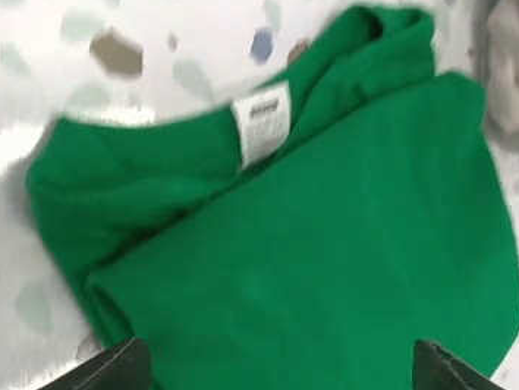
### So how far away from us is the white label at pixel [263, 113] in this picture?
249 mm

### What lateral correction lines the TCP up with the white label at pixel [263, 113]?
left: 11 mm

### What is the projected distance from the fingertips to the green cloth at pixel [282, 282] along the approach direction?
73 mm

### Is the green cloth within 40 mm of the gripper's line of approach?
nope

